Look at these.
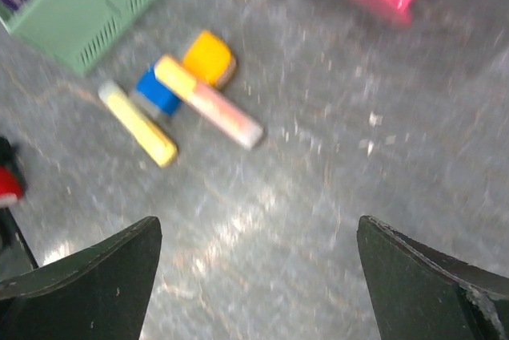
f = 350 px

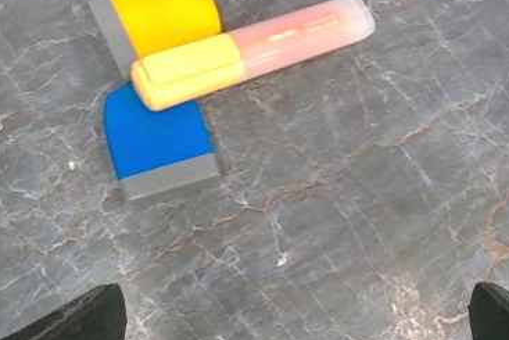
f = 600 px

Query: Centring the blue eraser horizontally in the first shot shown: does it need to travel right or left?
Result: Right
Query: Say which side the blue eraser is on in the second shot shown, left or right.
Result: Left
